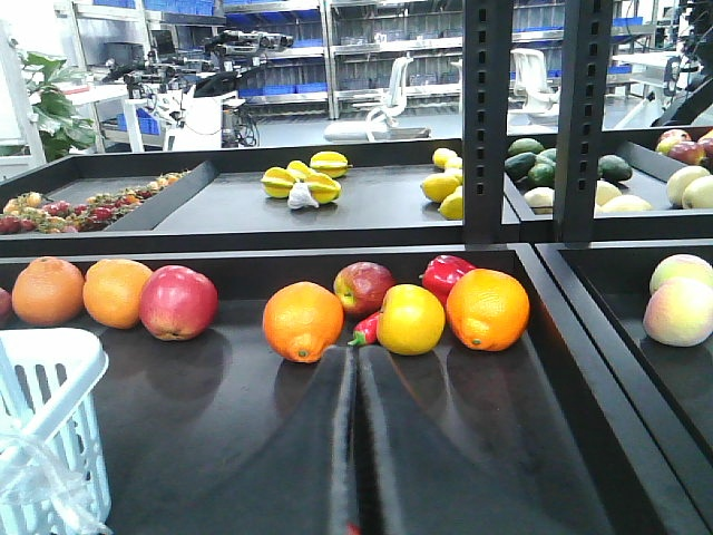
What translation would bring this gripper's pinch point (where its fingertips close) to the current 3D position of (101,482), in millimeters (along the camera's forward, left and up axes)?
(292, 190, -142)

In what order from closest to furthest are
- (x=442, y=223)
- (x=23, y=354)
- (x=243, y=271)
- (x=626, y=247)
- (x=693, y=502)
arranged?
(x=693, y=502), (x=23, y=354), (x=626, y=247), (x=243, y=271), (x=442, y=223)

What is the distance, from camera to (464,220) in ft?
2.599

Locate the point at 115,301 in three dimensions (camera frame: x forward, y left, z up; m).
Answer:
(0.715, 0.313, -0.067)

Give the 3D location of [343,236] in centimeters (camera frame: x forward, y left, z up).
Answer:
(88.2, 2.4, 2.0)

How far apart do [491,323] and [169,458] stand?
347 millimetres

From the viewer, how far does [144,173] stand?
5.242 feet

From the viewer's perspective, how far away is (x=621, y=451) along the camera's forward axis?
0.401 m

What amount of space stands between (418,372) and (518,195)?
1.537 feet

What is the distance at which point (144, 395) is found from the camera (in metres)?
0.607

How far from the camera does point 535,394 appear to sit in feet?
1.841

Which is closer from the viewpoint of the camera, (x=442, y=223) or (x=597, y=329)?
(x=597, y=329)

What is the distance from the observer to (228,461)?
0.500 m

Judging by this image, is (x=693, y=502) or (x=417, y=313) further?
(x=417, y=313)

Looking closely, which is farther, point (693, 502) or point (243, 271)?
point (243, 271)

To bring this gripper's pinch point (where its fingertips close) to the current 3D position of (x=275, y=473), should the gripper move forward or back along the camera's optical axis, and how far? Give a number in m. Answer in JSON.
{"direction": "back", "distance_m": 0.049}

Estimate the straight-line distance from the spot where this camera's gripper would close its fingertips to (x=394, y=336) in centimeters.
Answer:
49.7

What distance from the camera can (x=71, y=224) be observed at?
1143 millimetres

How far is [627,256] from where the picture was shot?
73.7 cm

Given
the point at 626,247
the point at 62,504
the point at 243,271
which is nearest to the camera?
the point at 62,504

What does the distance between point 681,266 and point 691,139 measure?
826mm

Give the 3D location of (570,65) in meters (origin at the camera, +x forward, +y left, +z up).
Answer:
(0.696, -0.263, 0.229)

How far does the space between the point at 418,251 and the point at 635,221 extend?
332mm

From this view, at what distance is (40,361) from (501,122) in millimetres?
584

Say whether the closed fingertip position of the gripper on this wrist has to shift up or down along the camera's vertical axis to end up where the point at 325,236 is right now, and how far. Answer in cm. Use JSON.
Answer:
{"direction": "up", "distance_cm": 5.0}

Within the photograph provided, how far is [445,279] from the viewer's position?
70.5cm

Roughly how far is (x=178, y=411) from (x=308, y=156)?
41.15 inches
